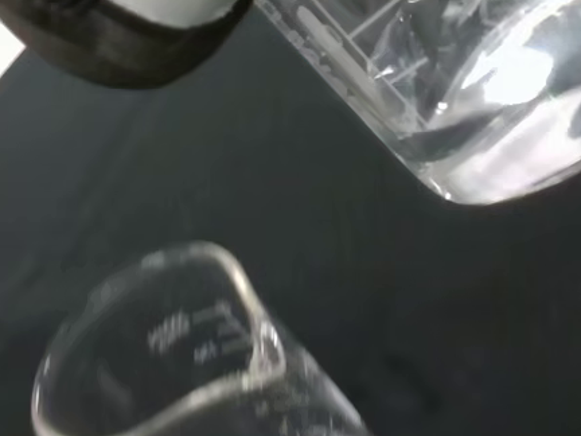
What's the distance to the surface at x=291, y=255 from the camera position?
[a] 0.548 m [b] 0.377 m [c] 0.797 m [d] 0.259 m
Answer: b
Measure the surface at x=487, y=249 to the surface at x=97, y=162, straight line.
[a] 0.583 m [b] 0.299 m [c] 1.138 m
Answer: b
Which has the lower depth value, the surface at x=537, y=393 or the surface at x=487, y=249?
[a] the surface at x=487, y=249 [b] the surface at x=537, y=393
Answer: b
